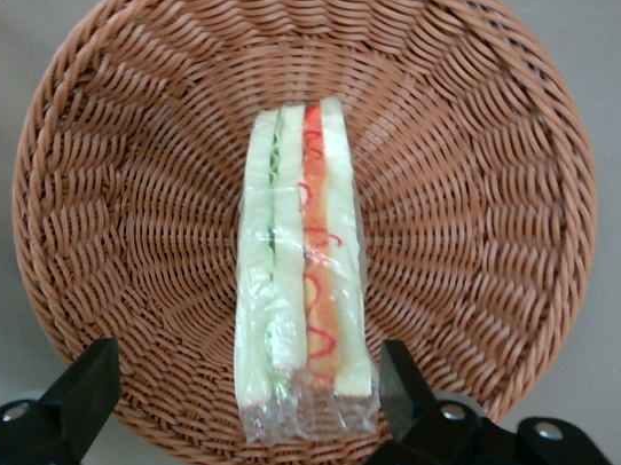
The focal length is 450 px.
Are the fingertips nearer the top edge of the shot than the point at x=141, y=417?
yes
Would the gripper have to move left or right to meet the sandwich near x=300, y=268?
right
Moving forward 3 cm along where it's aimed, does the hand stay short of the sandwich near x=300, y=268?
no
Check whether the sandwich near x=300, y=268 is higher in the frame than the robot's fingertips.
yes
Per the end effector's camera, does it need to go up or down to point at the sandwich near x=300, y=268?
up
